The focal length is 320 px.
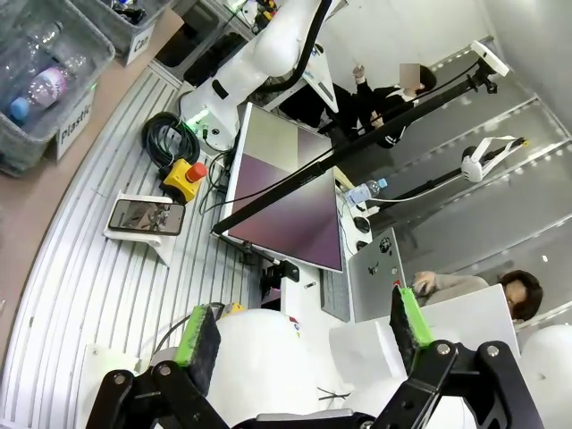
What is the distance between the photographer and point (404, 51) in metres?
3.091

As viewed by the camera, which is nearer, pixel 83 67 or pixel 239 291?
pixel 83 67

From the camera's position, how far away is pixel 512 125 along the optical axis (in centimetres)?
229.4

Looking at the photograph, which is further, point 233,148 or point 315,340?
point 233,148

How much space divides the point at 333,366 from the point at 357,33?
3279 millimetres

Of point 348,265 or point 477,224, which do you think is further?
point 477,224

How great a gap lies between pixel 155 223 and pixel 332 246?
0.535m

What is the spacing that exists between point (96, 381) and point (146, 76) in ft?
2.612

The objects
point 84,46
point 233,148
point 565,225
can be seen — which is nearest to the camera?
point 84,46

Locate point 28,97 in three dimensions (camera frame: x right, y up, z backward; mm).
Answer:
(-406, 192, -367)

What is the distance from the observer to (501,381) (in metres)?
0.076

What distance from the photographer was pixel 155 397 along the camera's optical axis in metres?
0.089

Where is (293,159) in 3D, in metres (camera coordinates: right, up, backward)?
(0.026, 0.206, -1.098)

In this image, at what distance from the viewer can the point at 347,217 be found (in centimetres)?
125.3

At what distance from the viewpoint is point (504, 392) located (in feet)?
0.233

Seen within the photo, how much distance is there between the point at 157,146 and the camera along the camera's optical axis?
0.735 m

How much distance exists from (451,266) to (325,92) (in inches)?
62.10

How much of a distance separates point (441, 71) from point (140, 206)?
3.531 metres

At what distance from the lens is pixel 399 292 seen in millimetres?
136

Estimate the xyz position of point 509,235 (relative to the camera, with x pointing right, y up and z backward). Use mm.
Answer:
(1664, -118, -2009)

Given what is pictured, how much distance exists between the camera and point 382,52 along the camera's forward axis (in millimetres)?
3141

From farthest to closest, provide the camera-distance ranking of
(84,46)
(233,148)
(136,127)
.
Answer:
(233,148), (136,127), (84,46)

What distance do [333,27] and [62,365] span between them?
3.496 meters
